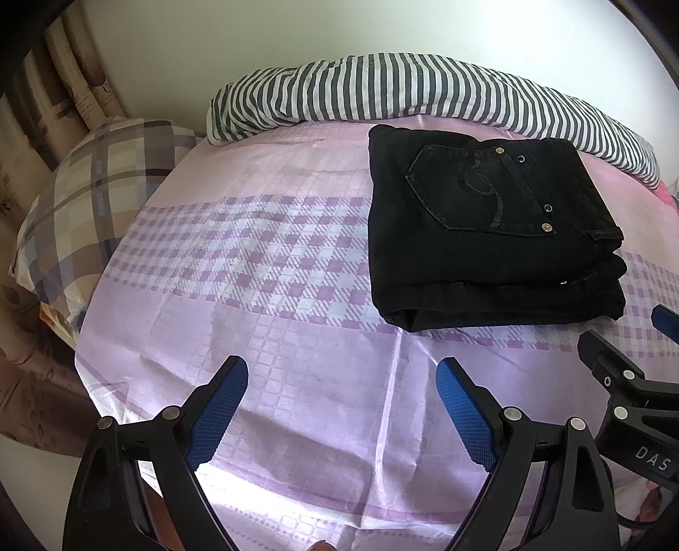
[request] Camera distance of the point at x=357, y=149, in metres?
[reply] 0.343 metres.
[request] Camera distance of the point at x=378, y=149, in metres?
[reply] 0.277 metres.
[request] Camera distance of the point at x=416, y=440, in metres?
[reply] 0.155 metres.
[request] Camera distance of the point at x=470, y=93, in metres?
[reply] 0.294 metres.
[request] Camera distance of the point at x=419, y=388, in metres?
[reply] 0.175 metres.
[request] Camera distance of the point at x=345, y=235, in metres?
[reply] 0.257 metres.
